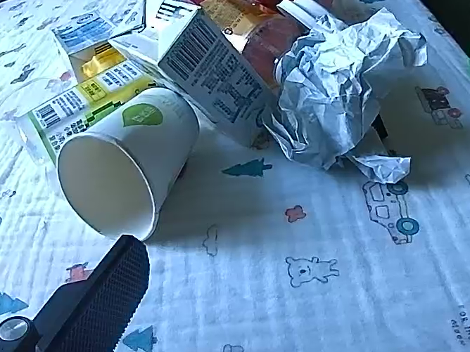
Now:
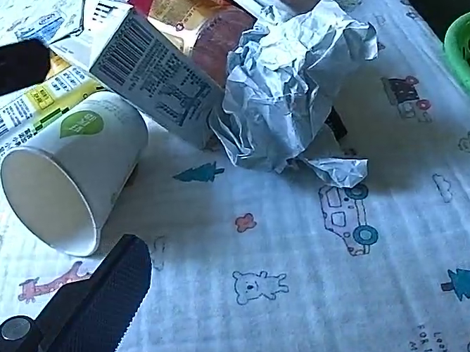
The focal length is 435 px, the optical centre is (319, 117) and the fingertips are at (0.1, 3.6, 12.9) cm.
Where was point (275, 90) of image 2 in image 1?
[331, 91]
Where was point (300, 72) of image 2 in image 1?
[357, 75]
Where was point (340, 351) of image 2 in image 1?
[389, 328]
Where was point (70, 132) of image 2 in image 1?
[133, 122]
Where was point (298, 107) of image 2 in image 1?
[352, 107]
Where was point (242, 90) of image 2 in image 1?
[298, 91]
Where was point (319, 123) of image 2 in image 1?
[368, 123]
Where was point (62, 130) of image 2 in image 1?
[125, 119]
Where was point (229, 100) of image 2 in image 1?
[285, 99]
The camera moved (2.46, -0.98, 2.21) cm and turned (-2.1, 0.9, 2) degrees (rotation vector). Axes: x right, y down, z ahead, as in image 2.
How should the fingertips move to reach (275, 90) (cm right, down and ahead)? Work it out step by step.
Match in image 1: (331, 91)
Lens distortion: small
Corrected for the turn = (331, 91) rotated by (2.1, -0.9, -2) degrees = (323, 75)
Parallax in x = 323 - 275 = 48 px
Pixels from centre = 323 - 319 = 4 px
Depth = (focal length * move right - pixels from centre * move ahead) / parallax = (435 * 2.46 - 4 * 2.21) / 48 = (1070.1 - 8.84) / 48 = 1061.26 / 48 = 22.1 cm
Right of the camera = (x - centre x) * depth / focal length = (275 - 319) * 22.1 / 435 = -2.2 cm
Down from the camera = (y - centre y) * depth / focal length = (90 - 117) * 22.1 / 435 = -1.4 cm
Offset = (right, down, depth) - fingertips = (-2.2, -1.4, 22.1) - (0.1, 3.6, 12.9) = (-2.3, -5.0, 9.2) cm
Between the fingers? no
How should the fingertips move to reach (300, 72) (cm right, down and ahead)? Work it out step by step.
Match in image 1: (357, 75)
Lens distortion: small
Corrected for the turn = (357, 75) rotated by (2.1, -0.9, -2) degrees = (349, 58)
Parallax in x = 349 - 300 = 49 px
Pixels from centre = 349 - 319 = 30 px
Depth = (focal length * move right - pixels from centre * move ahead) / parallax = (435 * 2.46 - 30 * 2.21) / 49 = (1070.1 - 66.3) / 49 = 1003.8 / 49 = 20.5 cm
Right of the camera = (x - centre x) * depth / focal length = (300 - 319) * 20.5 / 435 = -0.9 cm
Down from the camera = (y - centre y) * depth / focal length = (72 - 117) * 20.5 / 435 = -2.1 cm
Offset = (right, down, depth) - fingertips = (-0.9, -2.1, 20.5) - (0.1, 3.6, 12.9) = (-1.0, -5.7, 7.6) cm
Between the fingers? no
